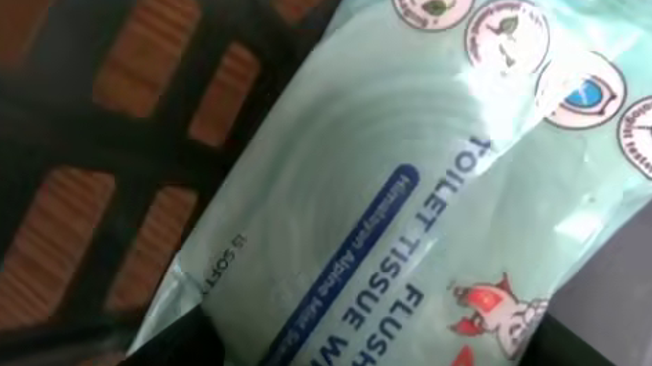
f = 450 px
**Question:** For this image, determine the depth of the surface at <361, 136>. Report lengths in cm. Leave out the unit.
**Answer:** 7.7

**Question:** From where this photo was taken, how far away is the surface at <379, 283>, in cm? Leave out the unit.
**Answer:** 7.4

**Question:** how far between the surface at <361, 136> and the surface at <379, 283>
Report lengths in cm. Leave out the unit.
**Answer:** 2.5

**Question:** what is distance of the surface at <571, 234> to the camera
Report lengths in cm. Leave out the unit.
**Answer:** 7.0

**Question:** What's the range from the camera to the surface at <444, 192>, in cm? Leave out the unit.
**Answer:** 7.3

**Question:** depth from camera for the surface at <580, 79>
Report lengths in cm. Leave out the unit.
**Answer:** 7.2

